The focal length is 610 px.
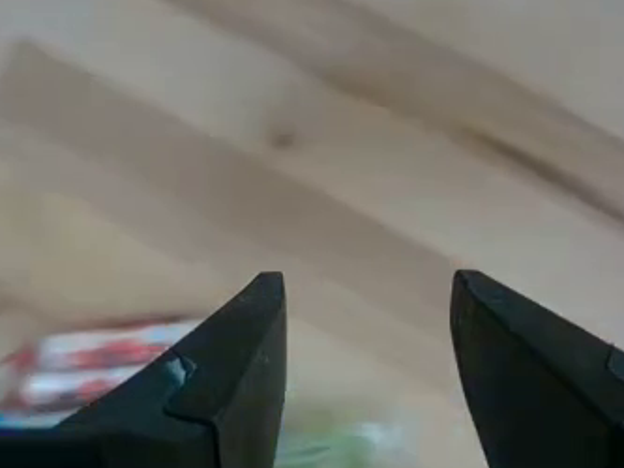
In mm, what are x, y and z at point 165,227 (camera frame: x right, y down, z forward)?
(-49, -2, 209)

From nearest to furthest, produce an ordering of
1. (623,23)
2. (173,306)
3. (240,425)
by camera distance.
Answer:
1. (240,425)
2. (623,23)
3. (173,306)

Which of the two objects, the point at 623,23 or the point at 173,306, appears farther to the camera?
the point at 173,306

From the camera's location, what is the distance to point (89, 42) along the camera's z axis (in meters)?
0.19

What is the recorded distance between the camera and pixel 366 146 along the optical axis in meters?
0.19

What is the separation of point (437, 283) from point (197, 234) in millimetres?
82

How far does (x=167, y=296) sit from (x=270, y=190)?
2.12 inches

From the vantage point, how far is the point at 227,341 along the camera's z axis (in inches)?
3.05

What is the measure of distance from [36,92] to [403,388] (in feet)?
0.52

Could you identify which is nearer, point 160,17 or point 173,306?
point 160,17

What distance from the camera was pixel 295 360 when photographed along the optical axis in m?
0.22

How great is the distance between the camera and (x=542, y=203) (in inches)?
7.53

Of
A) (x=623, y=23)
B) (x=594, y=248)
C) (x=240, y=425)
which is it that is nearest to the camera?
(x=240, y=425)

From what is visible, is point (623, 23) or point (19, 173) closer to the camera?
point (623, 23)

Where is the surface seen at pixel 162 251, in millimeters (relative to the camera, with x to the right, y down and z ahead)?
(-51, 6, 211)

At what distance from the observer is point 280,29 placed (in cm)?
18.5

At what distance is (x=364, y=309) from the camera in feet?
0.69

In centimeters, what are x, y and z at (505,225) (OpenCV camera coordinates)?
(6.2, -0.3, 19.5)

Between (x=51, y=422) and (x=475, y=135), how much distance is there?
177mm

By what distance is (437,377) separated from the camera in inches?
8.38

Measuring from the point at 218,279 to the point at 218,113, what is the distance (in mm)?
57

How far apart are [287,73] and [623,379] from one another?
0.14 meters

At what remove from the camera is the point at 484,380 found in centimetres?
9.2
